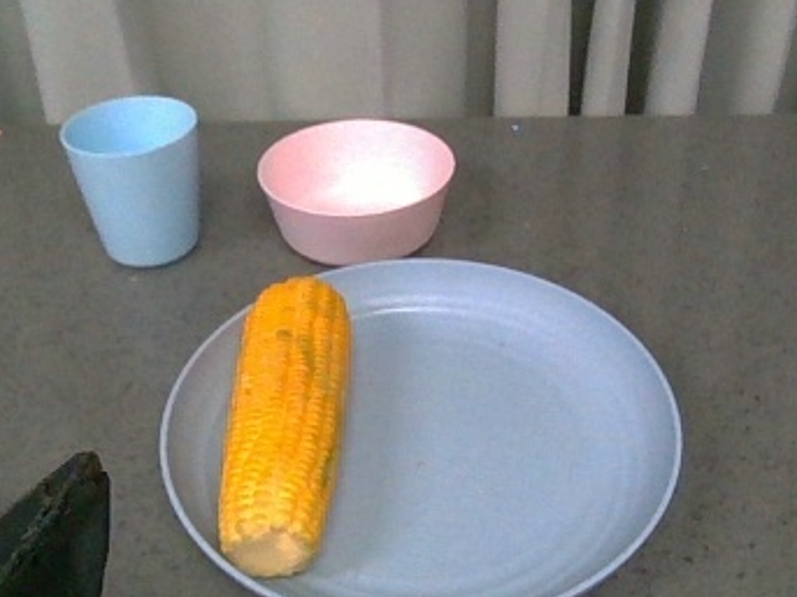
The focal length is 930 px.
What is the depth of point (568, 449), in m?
0.416
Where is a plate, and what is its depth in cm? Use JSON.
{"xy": [512, 423], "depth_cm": 43.1}
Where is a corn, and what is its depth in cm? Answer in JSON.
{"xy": [284, 423], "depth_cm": 37.2}
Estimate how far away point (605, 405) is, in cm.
43.1
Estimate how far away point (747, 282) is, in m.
0.532
